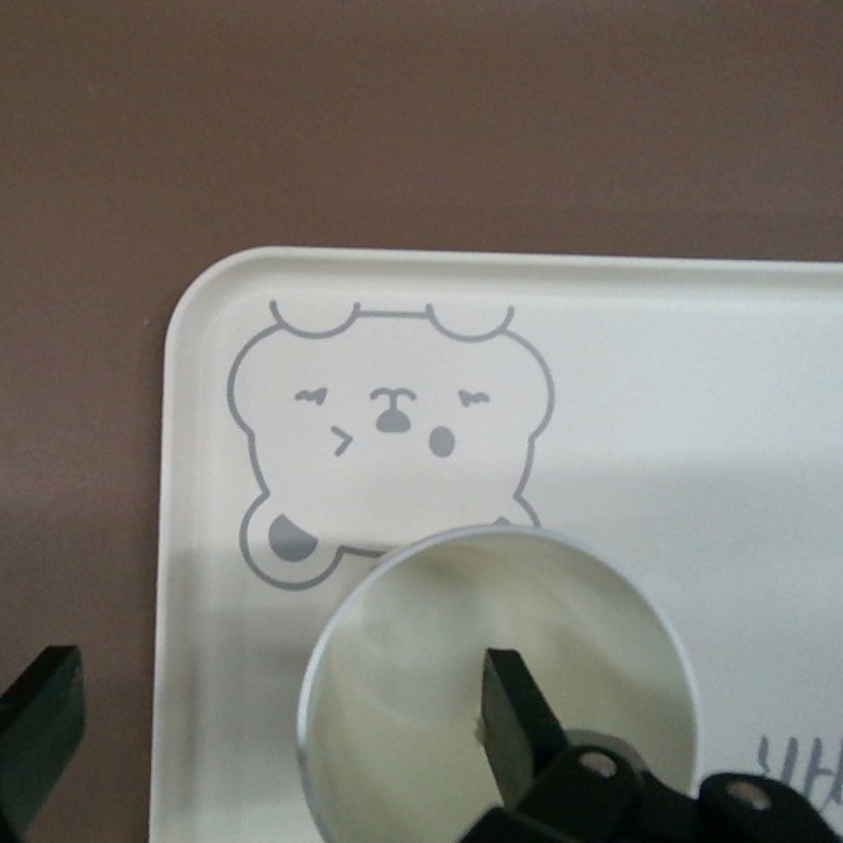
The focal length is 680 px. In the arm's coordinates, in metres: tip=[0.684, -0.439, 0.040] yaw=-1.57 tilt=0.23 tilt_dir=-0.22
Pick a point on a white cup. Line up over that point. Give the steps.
White cup: at (411, 685)
Going straight down, the gripper lands at: (284, 653)
Gap right in the picture ≈ 0.038 m
Gap up in the picture ≈ -0.011 m
Picture right, in the arm's axes = (cos(yaw), sin(yaw)) = (cos(-1.57), sin(-1.57)) = (0.001, -1.000)
Picture up, in the arm's axes = (-sin(yaw), cos(yaw)) = (1.000, 0.001)
Move = gap right × picture right + gap up × picture up = 0.038 × (0.001, -1.000) + (-0.011) × (1.000, 0.001) = (-0.011, -0.038) m
Target = tip + move = (0.684, -0.439) + (-0.011, -0.038) = (0.673, -0.477) m
Length of the move = √((-0.011)² + (-0.038)²) = 0.040 m
Lined up already (within 0.02 m)? 0.040 ≥ 0.02, so no
